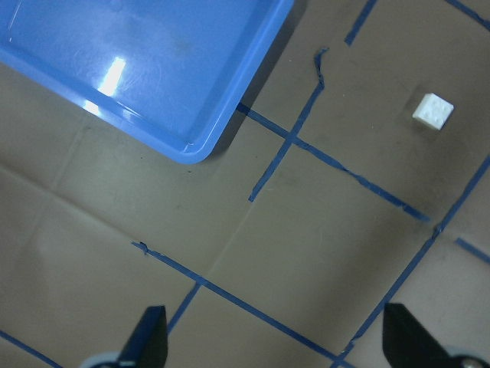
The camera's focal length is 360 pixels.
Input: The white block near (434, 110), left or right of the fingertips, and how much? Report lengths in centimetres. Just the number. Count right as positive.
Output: +21.7
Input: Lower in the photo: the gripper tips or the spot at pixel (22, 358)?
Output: the spot at pixel (22, 358)
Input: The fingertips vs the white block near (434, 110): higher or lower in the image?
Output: lower
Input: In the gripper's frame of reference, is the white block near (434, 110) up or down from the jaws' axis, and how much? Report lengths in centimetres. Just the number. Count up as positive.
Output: +11.6
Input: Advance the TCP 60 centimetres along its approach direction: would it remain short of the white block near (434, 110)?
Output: nope
